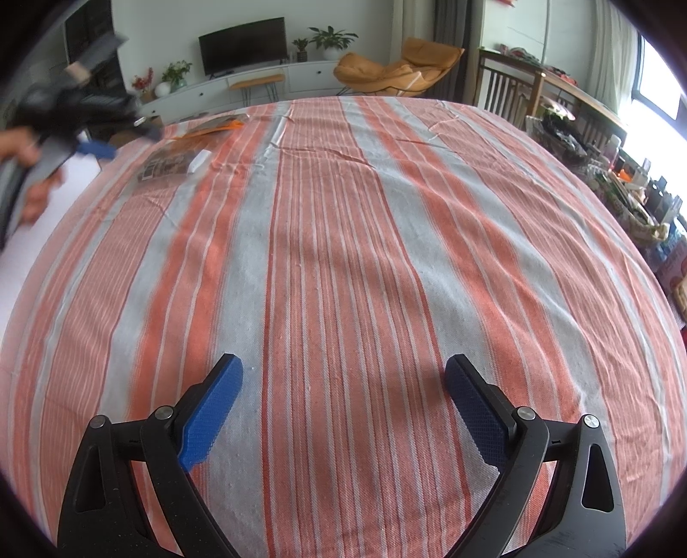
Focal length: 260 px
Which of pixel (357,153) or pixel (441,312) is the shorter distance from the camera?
pixel (441,312)

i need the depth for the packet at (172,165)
approximately 8.9 inches

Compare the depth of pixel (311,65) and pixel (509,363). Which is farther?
pixel (311,65)

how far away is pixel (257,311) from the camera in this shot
approximately 5.2 inches

